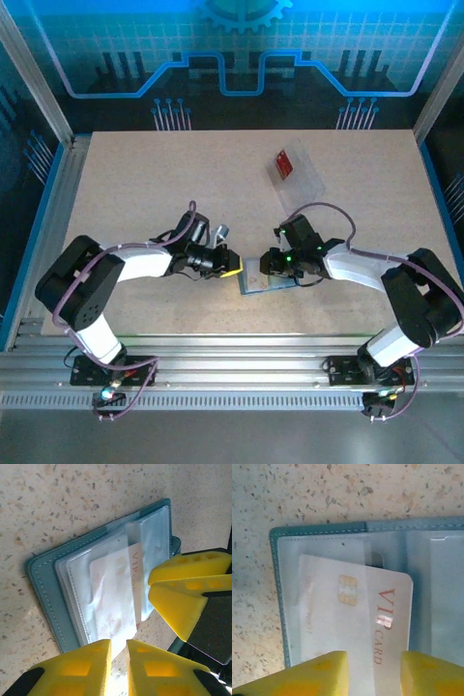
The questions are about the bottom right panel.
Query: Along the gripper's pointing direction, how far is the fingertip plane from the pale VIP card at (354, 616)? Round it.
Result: approximately 1 in
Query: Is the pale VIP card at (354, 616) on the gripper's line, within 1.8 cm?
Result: yes
